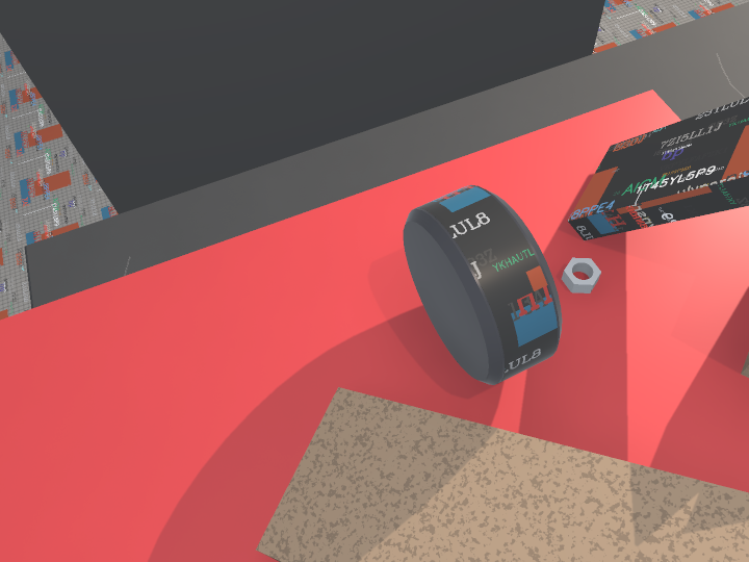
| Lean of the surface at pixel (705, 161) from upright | 43 deg |
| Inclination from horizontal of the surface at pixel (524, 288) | 38 deg |
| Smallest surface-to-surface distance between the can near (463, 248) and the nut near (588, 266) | 3.7 centimeters |
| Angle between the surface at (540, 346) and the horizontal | 79 deg |
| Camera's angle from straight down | 33 deg |
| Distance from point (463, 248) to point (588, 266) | 11.1 centimeters |
